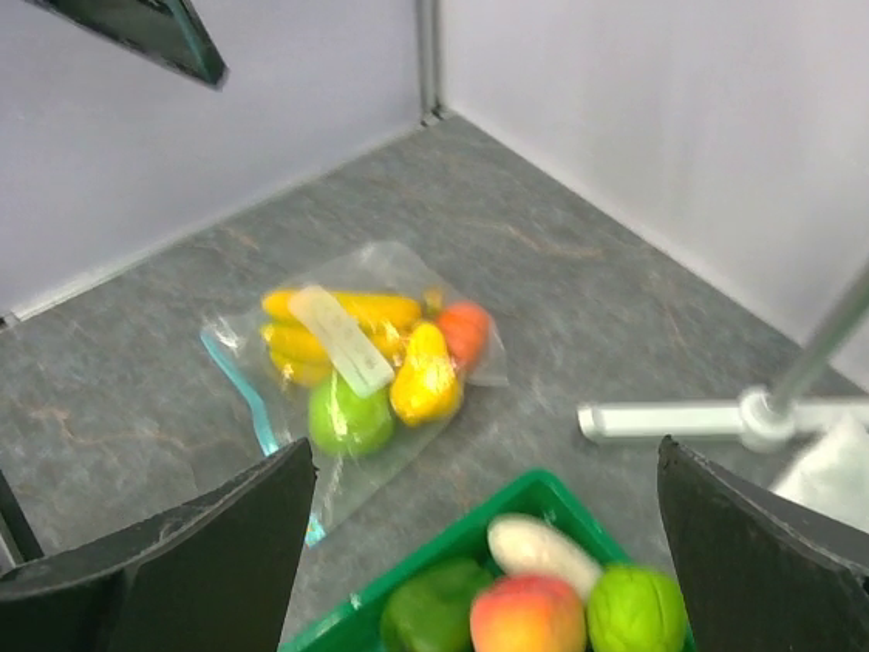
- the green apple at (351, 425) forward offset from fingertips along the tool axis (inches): 8.7
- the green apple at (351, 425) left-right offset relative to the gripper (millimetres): 117 to the left
